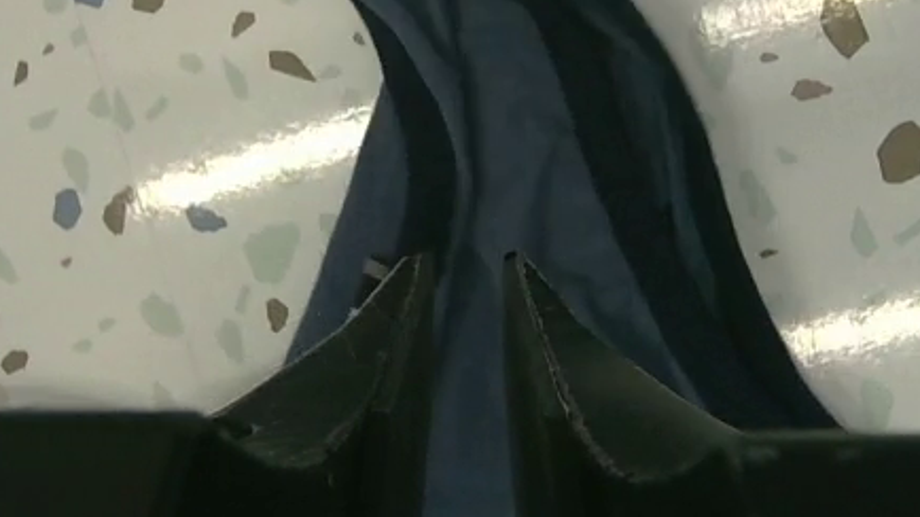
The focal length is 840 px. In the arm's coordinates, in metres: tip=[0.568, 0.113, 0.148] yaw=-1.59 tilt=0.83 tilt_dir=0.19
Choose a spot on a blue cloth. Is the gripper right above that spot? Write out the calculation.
Blue cloth: at (537, 132)
Spot straight below the gripper: (554, 206)
Offset right in the image ≈ -0.005 m
Offset up in the image ≈ 0.024 m
Image right, in the arm's axes = (cos(yaw), sin(yaw)) = (cos(-1.59), sin(-1.59)) = (-0.019, -1.000)
Image up, in the arm's axes = (-sin(yaw), cos(yaw)) = (1.000, -0.019)
Move = offset right * image right + offset up * image up = -0.005 * (-0.019, -1.000) + 0.024 * (1.000, -0.019) = (0.024, 0.005) m
Goal = tip + move = (0.568, 0.113) + (0.024, 0.005) = (0.592, 0.118) m
Length of the move = sqrt(0.024^2 + 0.005^2) = 0.025 m
Lined up (within 0.02 m)? 0.025 >= 0.02, so no
